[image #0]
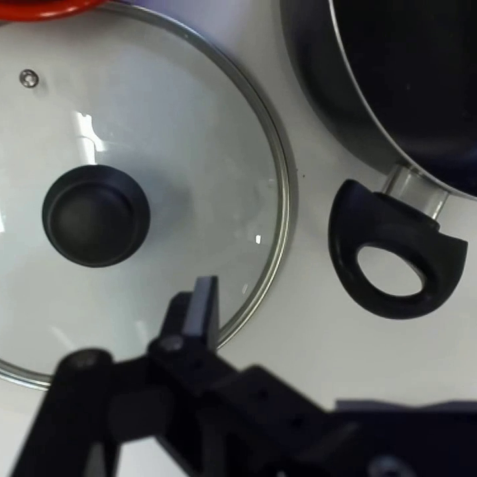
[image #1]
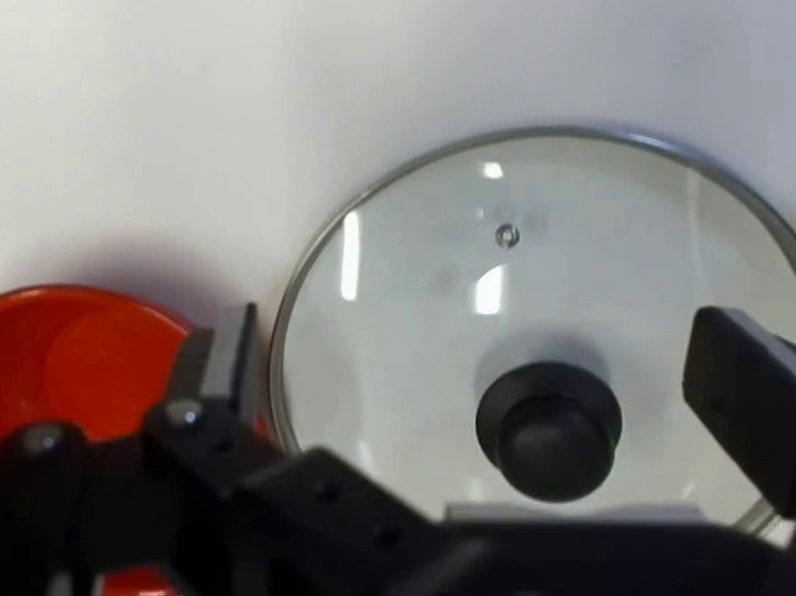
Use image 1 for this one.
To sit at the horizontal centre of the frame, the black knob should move left.
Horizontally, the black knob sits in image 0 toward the left.
